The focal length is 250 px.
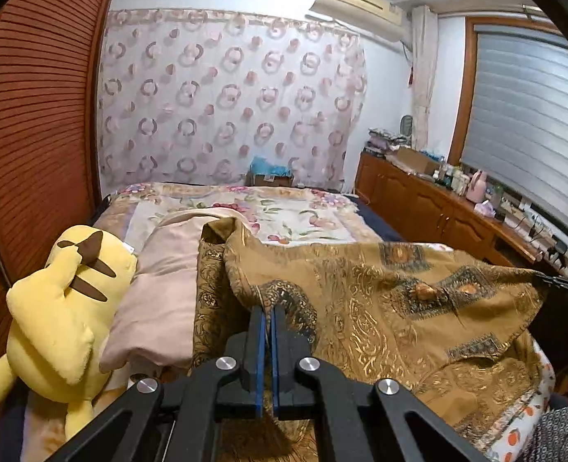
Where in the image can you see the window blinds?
(530, 111)

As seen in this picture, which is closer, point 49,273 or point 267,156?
point 49,273

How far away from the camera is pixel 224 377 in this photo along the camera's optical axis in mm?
66

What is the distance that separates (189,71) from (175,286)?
1.890 m

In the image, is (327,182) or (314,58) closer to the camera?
(314,58)

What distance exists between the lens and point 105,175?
1.671 metres

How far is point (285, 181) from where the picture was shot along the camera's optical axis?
1.933 metres

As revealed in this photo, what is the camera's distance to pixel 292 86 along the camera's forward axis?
182.7cm

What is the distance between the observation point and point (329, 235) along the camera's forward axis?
1.078 m

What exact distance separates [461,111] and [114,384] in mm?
2492

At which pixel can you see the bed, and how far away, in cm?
(295,214), 121.8 cm

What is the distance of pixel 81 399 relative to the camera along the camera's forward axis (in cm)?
25.1

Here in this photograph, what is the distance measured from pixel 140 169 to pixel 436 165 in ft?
7.650

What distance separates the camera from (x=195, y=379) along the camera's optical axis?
63 mm

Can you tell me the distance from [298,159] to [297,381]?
216.4cm

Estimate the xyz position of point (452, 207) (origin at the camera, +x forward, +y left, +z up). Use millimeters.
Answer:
(1361, -1073, 171)

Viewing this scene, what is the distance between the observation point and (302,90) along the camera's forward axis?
1861 millimetres

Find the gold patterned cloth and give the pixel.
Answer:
[378, 305]

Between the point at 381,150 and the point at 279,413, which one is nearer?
the point at 279,413

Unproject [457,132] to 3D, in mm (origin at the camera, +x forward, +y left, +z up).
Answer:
(1614, -1427, 836)
